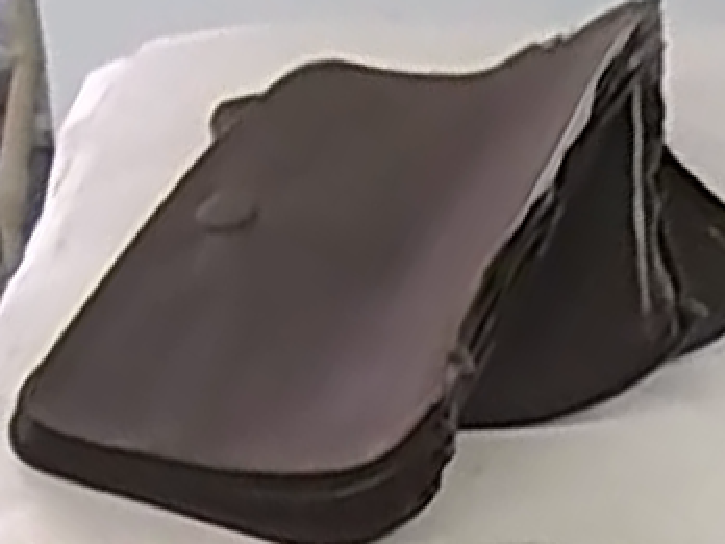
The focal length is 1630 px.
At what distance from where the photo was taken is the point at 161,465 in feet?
1.451

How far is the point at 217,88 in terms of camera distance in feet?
2.171

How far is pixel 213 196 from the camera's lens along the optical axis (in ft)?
1.800

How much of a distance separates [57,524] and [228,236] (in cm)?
11.9

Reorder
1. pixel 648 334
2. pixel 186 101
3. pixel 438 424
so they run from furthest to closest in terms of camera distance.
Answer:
pixel 186 101 > pixel 648 334 > pixel 438 424

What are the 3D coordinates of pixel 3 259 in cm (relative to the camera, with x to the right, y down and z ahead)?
(-40.6, -1.4, 182.9)

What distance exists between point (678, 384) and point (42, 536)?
0.192m

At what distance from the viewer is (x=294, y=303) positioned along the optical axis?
0.498 metres

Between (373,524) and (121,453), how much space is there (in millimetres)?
76

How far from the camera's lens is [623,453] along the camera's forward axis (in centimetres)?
45.7

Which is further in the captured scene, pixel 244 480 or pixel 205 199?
pixel 205 199

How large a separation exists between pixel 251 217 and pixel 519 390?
124mm

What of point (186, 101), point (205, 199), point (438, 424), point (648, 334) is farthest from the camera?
point (186, 101)

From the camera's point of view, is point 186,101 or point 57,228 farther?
point 186,101

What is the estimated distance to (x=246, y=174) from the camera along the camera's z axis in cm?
56.8

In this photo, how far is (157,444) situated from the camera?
0.445 metres

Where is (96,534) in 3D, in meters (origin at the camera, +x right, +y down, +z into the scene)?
(-0.073, 0.073, 0.446)

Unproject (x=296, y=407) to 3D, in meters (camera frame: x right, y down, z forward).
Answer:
(-0.018, 0.037, 0.445)

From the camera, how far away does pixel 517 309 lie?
47.2cm

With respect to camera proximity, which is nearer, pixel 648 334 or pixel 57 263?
pixel 648 334

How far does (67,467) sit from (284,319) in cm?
8.0

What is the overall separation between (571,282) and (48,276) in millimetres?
192

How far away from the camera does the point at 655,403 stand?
0.476 meters
